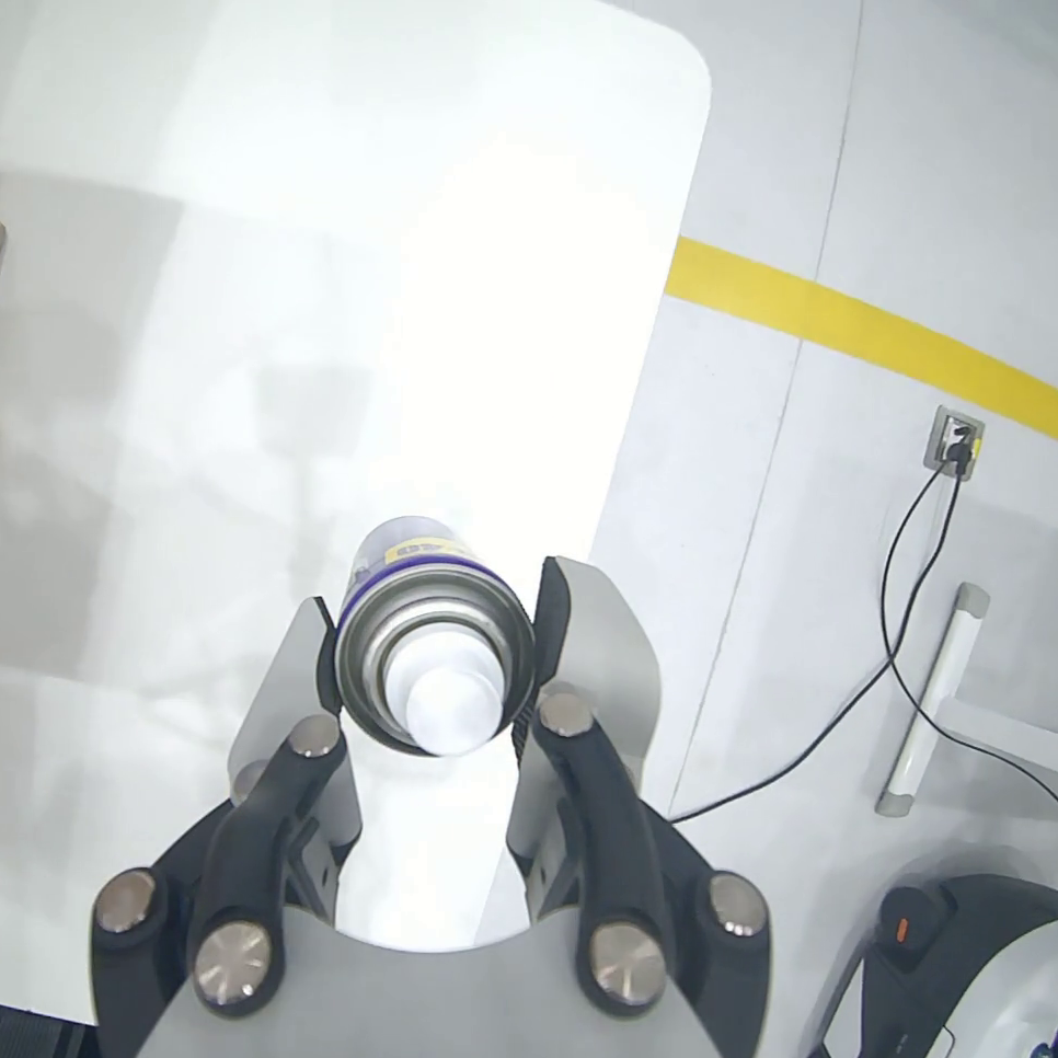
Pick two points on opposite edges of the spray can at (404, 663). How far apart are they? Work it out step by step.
Actual size ≈ 4.3 cm
Opposite edges: (353, 717), (493, 571)
Size in pixels = √((493 − 353)² + (717 − 571)²) = 202 px
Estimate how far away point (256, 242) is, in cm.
23.8
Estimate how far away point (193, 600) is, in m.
0.27
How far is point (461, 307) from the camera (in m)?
0.25
